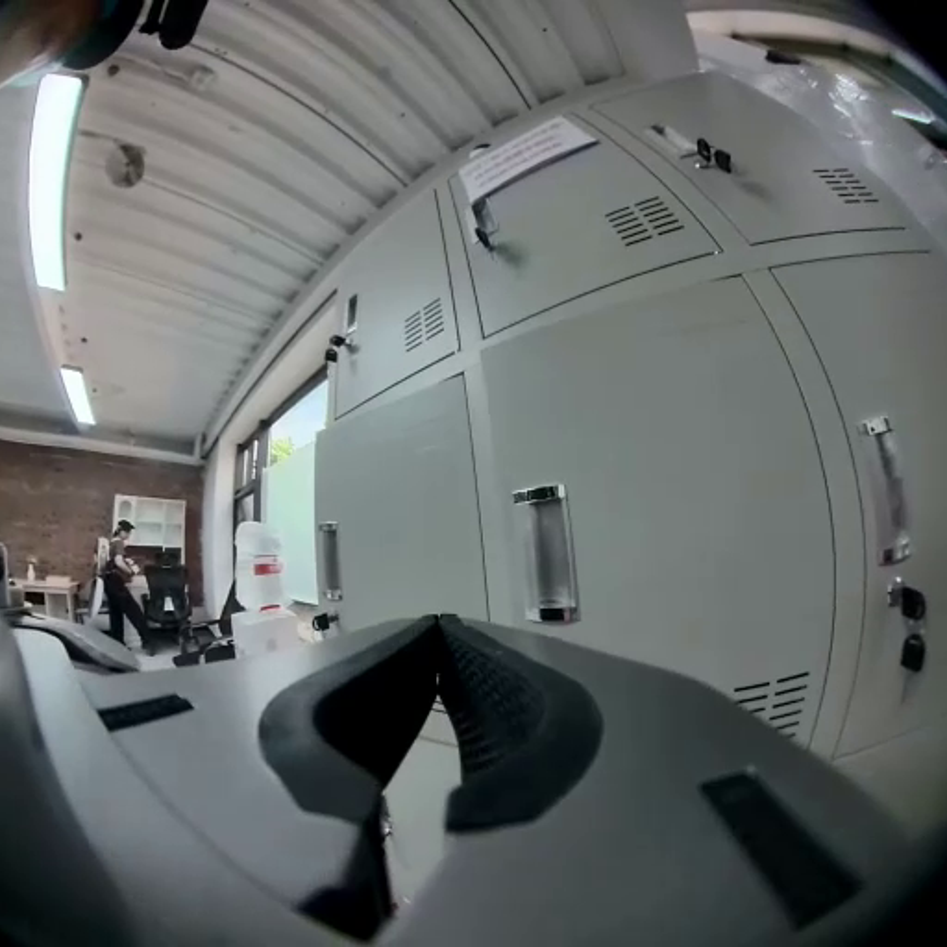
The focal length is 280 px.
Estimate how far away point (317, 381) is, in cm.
212.1
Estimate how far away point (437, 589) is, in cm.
27.7
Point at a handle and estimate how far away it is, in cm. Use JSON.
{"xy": [541, 507], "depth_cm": 22.8}
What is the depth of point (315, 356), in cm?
191.2
